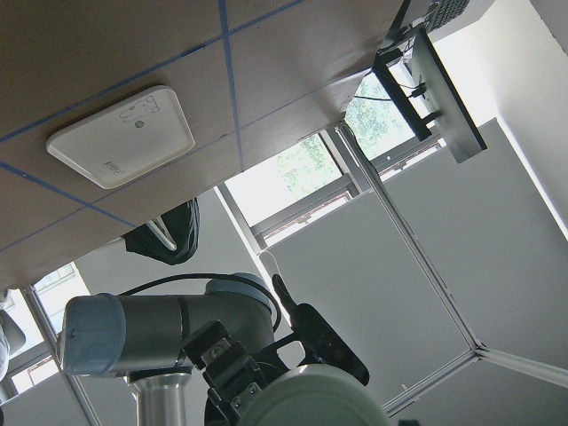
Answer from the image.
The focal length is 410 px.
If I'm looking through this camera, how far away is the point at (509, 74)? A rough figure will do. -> about 237 cm
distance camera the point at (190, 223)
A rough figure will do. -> about 214 cm
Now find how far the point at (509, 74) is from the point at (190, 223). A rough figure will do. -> about 200 cm
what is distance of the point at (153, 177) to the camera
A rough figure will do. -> about 103 cm
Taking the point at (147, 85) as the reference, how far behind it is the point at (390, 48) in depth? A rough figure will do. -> about 61 cm
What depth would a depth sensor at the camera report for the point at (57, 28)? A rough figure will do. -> about 46 cm
